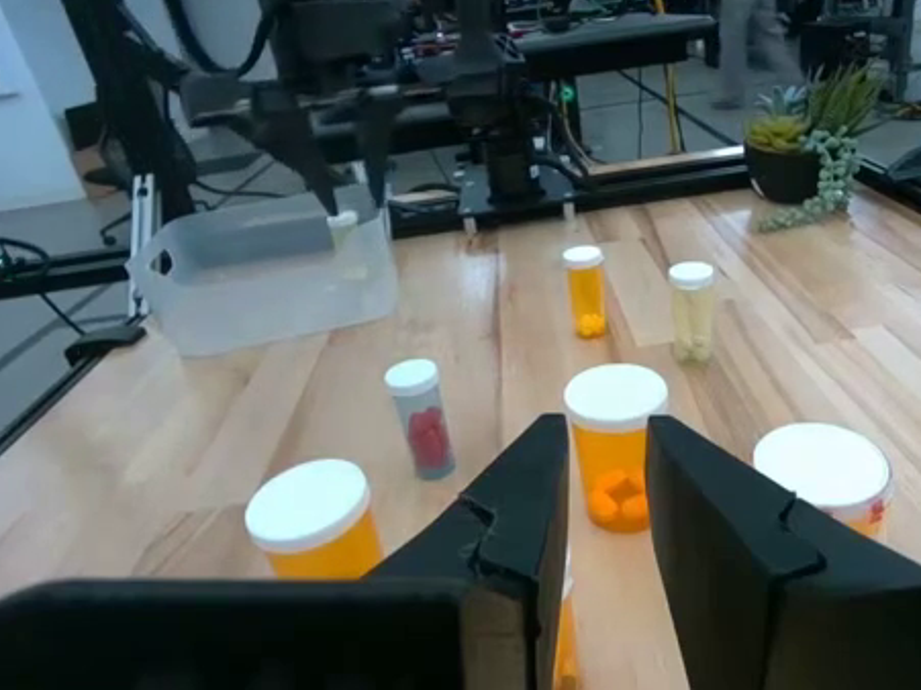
Input: Find the depth of the orange bottle @ (617,441).
Output: 28 centimetres
Input: Tell me which way, left or right, the TCP should go for the orange bottle @ (617,441).
Output: right
